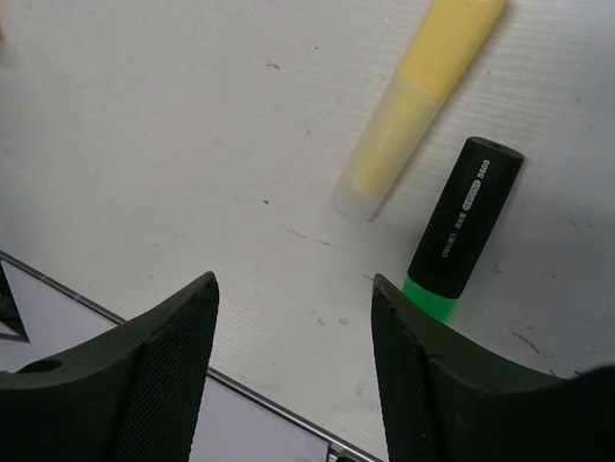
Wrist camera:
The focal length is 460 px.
The yellow stick at (418,96) has a depth from the camera of eighteen centimetres.
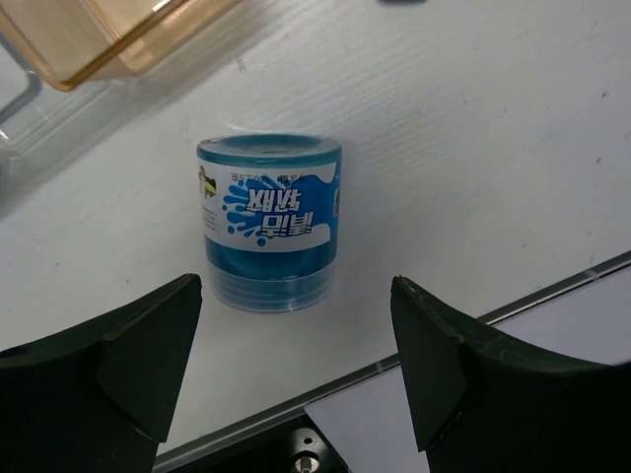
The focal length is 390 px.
The spot at (555,105) has a depth from the camera of twenty centimetres.
